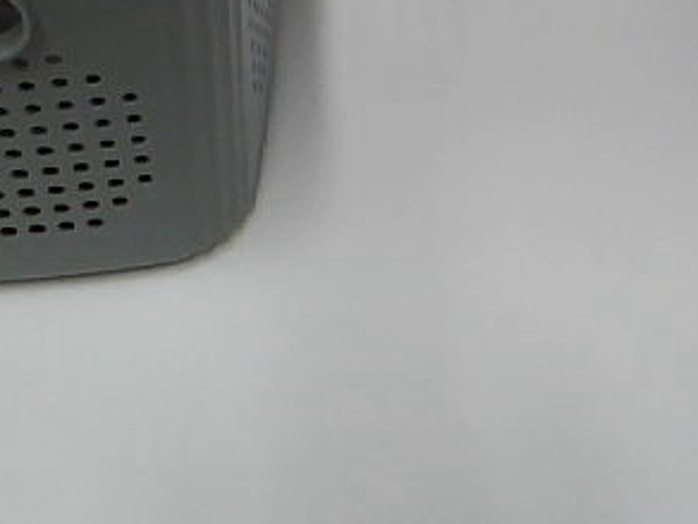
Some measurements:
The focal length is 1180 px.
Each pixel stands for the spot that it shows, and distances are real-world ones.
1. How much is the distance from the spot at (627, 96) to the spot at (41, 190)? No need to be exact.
About 0.23m
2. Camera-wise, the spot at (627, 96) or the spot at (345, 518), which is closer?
The spot at (345, 518)
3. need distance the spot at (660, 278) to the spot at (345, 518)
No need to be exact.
About 0.14m
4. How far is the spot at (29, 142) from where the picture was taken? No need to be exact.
About 0.34m
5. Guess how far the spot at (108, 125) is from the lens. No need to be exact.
About 0.34m
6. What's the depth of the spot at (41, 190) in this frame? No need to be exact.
About 0.36m
